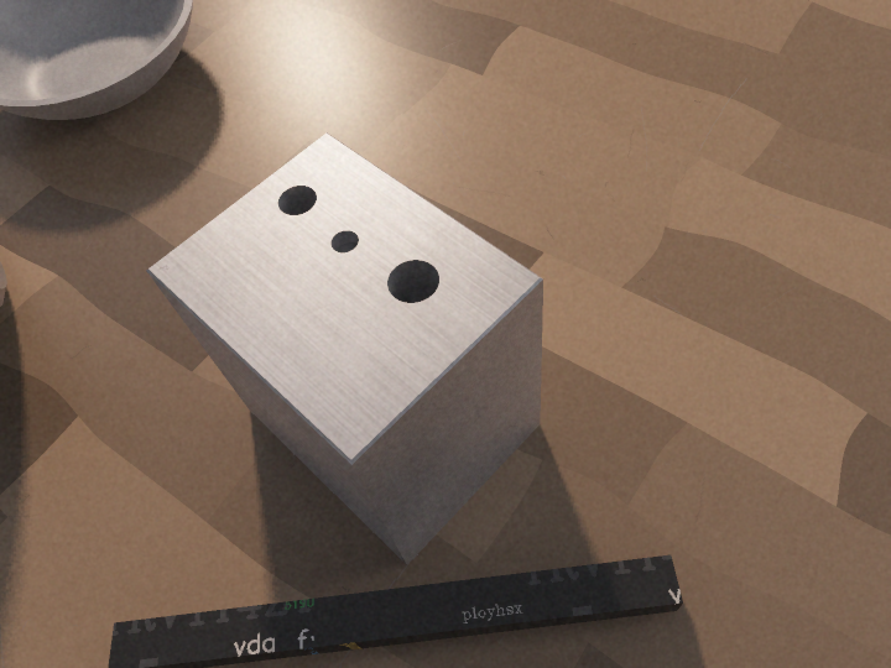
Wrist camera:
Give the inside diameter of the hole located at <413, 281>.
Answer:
approx. 0.010 m
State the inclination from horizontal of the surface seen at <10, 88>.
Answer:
approx. 43 degrees
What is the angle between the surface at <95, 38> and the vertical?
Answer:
approx. 90 degrees
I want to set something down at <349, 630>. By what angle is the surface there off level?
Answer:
approx. 0 degrees
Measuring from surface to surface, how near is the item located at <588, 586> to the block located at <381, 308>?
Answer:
approx. 0.007 m
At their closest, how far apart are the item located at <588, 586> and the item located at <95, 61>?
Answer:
approx. 0.169 m
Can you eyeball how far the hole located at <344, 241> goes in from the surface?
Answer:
approx. 0.004 m
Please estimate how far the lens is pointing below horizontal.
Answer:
approx. 58 degrees
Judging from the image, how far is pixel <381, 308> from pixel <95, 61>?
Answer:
approx. 0.219 m
